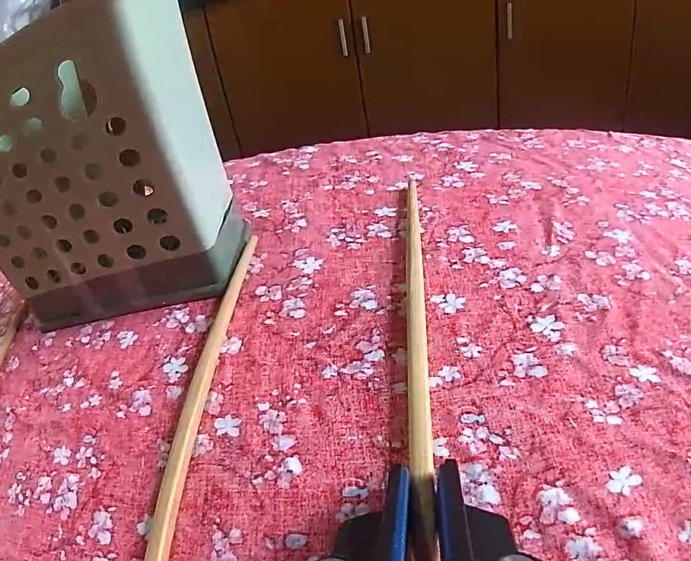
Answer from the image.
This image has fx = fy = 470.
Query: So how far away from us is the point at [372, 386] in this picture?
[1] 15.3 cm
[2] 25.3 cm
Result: 1
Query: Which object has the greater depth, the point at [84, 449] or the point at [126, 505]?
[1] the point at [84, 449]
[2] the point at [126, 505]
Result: 1
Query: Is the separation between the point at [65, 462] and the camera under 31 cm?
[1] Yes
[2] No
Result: 1
